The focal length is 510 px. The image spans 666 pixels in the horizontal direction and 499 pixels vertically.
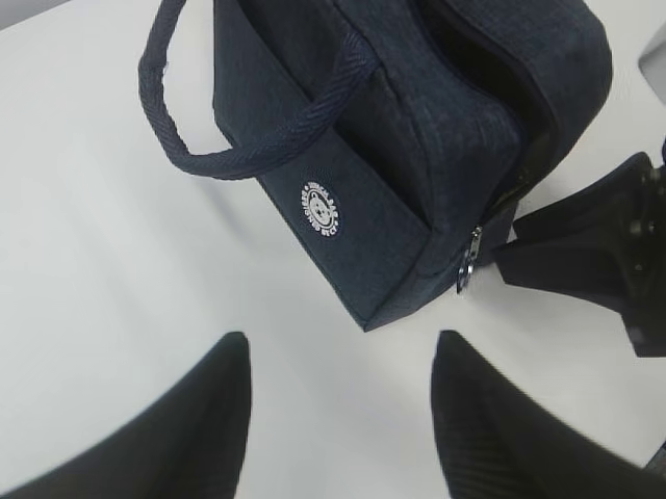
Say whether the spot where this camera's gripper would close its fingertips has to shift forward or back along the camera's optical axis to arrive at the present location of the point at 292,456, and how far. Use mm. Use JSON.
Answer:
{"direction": "forward", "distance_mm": 172}

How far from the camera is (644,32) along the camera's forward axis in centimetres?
48.1

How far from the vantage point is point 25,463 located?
0.912 ft

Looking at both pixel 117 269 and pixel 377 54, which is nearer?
pixel 377 54

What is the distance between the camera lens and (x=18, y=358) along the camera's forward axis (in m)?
0.30

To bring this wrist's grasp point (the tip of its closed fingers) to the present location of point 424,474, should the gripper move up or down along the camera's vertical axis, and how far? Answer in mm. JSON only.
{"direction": "down", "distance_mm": 105}

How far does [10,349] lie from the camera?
0.30 metres

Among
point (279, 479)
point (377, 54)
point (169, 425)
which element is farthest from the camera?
point (279, 479)

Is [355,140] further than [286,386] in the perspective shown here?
No

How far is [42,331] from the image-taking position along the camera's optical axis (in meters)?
0.31

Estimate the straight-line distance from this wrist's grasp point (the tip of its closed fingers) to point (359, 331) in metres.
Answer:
0.21

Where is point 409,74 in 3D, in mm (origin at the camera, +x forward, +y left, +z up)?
(188, -26, 59)

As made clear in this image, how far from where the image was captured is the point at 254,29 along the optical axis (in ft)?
0.81

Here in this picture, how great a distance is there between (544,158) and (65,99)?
13.82 inches

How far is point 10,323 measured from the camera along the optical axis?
312 millimetres

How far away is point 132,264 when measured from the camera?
1.102ft

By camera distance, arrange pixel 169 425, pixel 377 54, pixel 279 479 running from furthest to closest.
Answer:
1. pixel 279 479
2. pixel 377 54
3. pixel 169 425

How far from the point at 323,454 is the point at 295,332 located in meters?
0.07

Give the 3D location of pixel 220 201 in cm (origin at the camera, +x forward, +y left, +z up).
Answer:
(36.3, 8.3, 2.4)

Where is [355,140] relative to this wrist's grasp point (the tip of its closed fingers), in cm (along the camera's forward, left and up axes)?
(9.8, -0.6, 7.3)

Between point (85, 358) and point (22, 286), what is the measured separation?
0.213 ft

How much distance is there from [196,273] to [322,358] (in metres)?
0.10

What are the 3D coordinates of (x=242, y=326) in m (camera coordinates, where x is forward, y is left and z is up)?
(0.324, 0.060, -0.059)

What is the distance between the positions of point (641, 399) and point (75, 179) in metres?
0.40

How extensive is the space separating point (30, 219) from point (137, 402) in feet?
0.48

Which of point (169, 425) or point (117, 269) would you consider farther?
point (117, 269)

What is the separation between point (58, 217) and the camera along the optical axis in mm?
346
